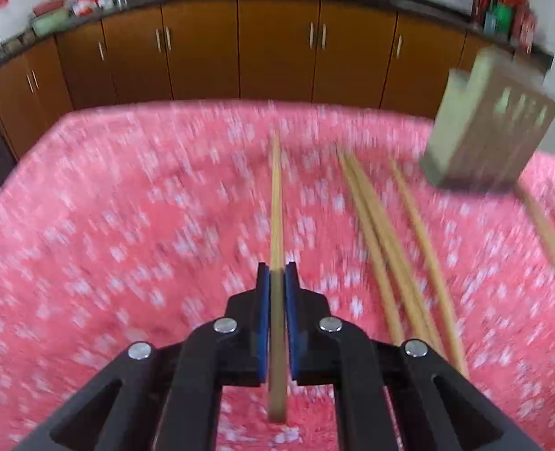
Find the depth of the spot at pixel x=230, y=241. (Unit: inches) 7.8 in
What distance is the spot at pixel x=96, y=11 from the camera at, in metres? 1.128 m
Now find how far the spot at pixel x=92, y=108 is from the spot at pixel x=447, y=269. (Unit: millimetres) 1913 mm
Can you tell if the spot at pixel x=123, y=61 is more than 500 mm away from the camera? yes
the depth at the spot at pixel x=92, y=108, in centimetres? 135.7 cm
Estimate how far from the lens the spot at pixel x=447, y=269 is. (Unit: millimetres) 186 mm
